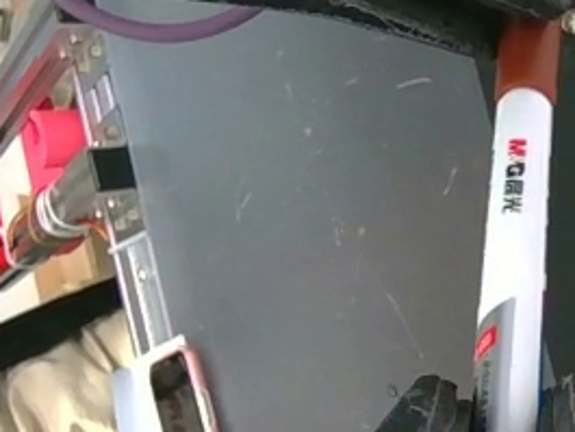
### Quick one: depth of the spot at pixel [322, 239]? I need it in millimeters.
About 488 mm

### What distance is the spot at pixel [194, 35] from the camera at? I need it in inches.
About 23.1 in

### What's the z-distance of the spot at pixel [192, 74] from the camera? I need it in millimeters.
About 603 mm

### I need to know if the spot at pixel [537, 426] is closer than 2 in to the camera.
Nope

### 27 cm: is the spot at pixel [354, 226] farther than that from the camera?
Yep

